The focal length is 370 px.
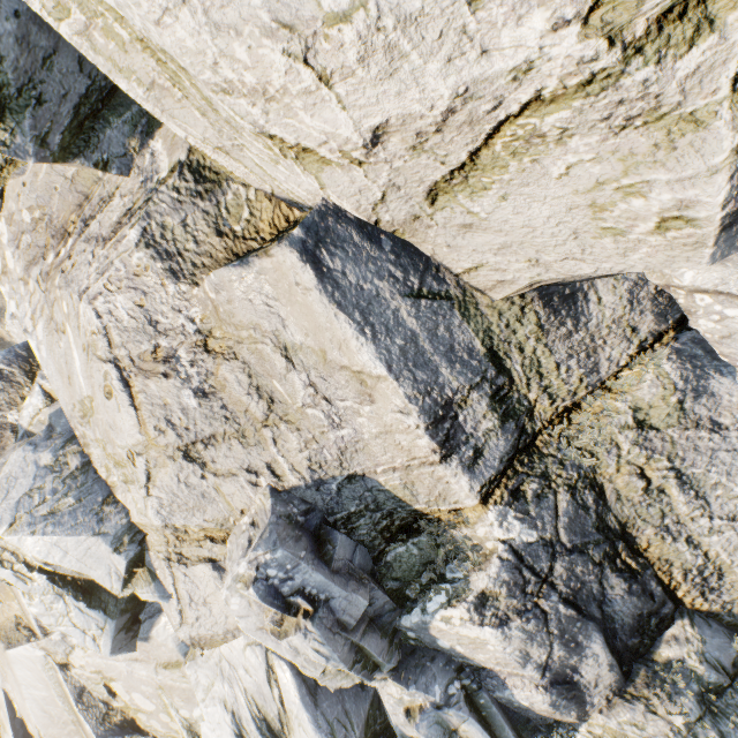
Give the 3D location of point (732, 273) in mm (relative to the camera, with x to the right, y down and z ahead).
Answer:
(4749, -1242, 4816)

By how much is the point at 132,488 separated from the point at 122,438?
1.30 m

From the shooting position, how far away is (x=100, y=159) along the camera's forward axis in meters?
6.50

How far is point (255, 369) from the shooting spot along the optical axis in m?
6.79

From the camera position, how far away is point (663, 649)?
7.12 metres

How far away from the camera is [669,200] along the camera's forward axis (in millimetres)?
3488

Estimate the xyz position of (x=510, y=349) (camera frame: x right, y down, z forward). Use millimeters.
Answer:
(2324, -313, 6070)

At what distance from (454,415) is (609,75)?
4408mm

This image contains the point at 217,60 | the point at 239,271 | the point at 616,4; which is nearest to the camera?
the point at 616,4

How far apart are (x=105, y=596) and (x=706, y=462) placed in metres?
13.6

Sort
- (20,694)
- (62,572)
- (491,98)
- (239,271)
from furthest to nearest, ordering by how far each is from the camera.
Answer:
(20,694) > (62,572) > (239,271) > (491,98)

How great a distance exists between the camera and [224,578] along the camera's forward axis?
27.6 ft

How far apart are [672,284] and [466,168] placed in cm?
368

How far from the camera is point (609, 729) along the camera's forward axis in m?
6.94

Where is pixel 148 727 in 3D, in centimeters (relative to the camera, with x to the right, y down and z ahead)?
(-679, 1101, 1134)

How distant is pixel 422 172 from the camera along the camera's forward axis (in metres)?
4.41

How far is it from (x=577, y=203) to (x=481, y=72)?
1.73 meters

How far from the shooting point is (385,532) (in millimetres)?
7367

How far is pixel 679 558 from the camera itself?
6.88 metres

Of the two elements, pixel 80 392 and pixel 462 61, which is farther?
pixel 80 392

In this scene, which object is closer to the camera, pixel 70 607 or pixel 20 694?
pixel 70 607

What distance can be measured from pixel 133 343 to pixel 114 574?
5.95 metres

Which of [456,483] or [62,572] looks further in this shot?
[62,572]
